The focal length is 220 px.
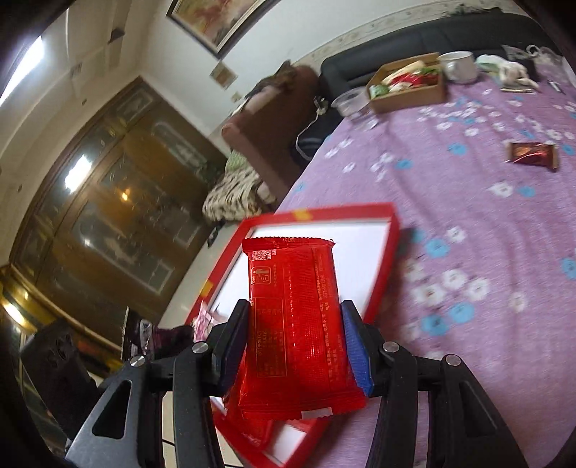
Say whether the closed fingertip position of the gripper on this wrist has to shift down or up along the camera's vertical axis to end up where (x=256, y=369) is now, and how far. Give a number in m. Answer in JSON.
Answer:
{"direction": "down", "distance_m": 0.021}

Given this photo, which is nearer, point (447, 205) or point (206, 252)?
point (447, 205)

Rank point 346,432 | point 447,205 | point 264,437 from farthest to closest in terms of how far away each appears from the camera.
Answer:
point 447,205 → point 264,437 → point 346,432

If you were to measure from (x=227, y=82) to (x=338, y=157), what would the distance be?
2360mm

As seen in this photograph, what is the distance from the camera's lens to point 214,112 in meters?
2.380

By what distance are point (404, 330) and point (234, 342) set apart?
131 millimetres

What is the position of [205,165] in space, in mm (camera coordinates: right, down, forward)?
(-1275, -1187, 2869)

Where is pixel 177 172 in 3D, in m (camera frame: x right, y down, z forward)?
(-1.585, -1.033, 2.621)

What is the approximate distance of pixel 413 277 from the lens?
0.170 metres

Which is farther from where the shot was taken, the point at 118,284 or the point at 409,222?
the point at 118,284

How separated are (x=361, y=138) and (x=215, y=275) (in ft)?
1.126

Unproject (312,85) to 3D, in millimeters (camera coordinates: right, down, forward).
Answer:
(140, -1201, 1316)

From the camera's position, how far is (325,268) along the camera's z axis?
4.94 inches

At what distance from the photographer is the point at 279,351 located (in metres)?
0.097

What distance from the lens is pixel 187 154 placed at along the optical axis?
2673 millimetres

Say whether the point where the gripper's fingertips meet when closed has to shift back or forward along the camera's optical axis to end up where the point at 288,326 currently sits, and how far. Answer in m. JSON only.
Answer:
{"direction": "back", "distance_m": 0.025}

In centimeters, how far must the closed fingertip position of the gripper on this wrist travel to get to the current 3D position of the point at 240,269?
22.0

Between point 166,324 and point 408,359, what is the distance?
2.998 meters

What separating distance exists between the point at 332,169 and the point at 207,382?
349 millimetres

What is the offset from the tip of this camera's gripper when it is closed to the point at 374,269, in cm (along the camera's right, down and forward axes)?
(7.2, -1.7, 6.2)

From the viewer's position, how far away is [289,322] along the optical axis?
106mm

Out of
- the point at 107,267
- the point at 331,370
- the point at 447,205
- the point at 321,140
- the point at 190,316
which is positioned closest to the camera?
the point at 331,370

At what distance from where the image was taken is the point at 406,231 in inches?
7.85

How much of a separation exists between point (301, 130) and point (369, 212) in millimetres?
1358

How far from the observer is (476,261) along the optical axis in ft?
0.450

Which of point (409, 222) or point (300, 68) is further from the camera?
point (300, 68)

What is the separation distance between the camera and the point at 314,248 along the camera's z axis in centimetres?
13.5
